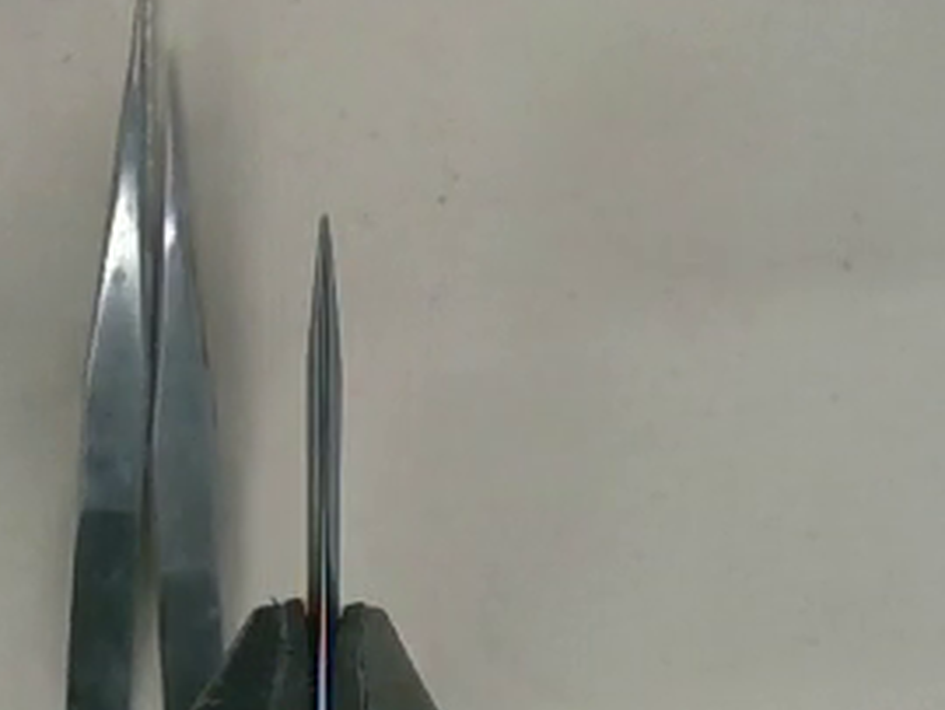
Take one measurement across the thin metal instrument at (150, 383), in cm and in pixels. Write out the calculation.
Real size ≈ 1.8 cm
Endpoints: (85, 379), (210, 387)
Apparent size = √((210 − 85)² + (387 − 379)²) = 125 px
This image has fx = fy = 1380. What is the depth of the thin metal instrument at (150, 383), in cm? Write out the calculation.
Depth = focal length × real size ÷ apparent size = 1380 × 1.8 ÷ 125 = 19.9 cm
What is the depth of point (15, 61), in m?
0.180
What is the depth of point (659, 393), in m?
0.203
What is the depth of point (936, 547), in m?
0.217
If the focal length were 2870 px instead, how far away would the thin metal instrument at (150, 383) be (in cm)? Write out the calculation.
Depth = focal length × real size ÷ apparent size = 2870 × 1.8 ÷ 125 = 41.3 cm
